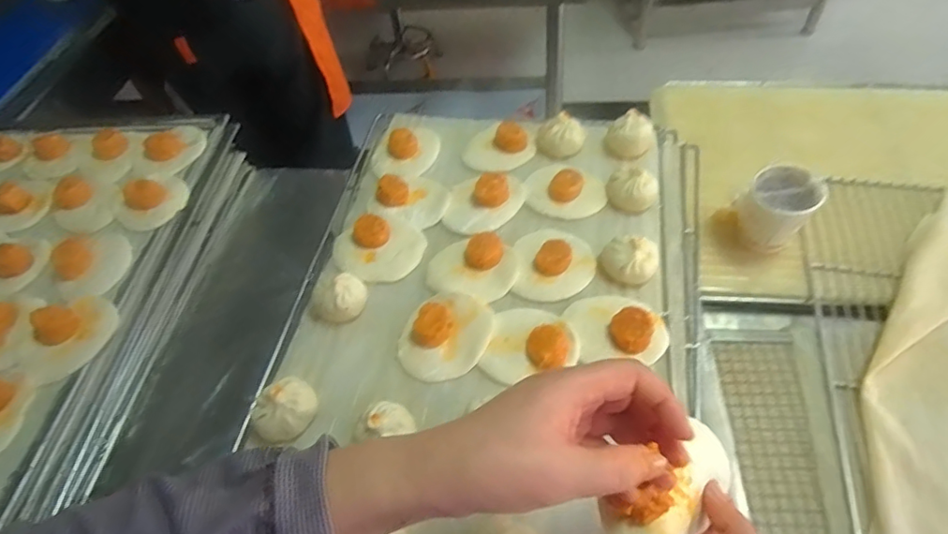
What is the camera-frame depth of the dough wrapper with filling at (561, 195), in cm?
63.5
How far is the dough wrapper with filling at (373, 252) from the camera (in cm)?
60.6
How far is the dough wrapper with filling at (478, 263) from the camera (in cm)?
57.9
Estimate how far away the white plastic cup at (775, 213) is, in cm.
61.5
